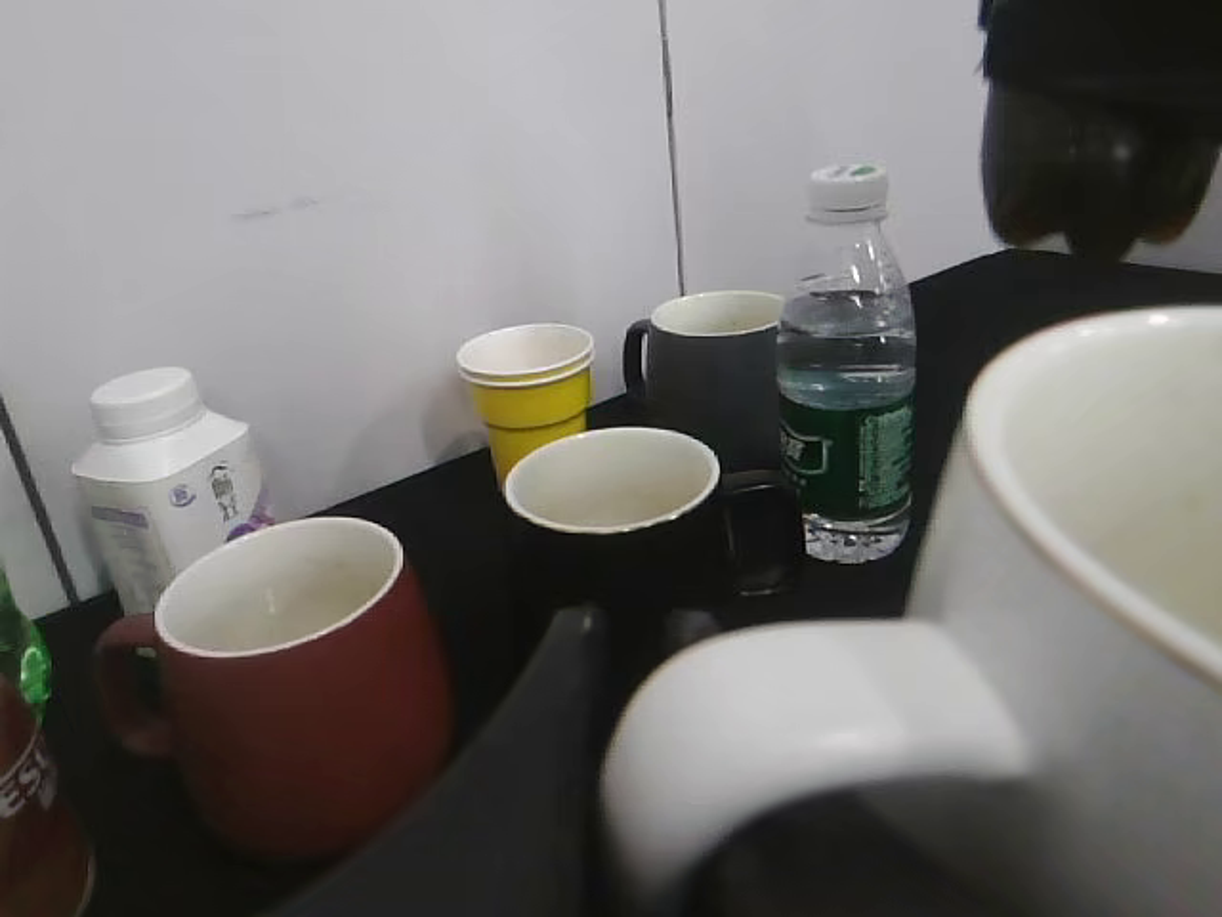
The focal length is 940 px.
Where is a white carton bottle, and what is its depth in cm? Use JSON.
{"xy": [172, 476], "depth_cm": 36.6}
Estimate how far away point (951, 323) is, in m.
0.662
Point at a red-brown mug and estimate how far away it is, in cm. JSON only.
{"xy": [302, 725], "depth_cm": 27.6}
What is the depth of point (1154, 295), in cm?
68.2
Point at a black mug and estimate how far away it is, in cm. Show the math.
Position in the image: (634, 526)
Opposite edges: (516, 624), (720, 476)
Size in pixels = √((720 - 516)² + (624 - 476)²) = 252 px
Physical size ≈ 9.2 cm
Depth = focal length × physical size / size in pixels = 940 × 9.2 / 252 = 34.3 cm
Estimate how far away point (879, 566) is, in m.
0.409
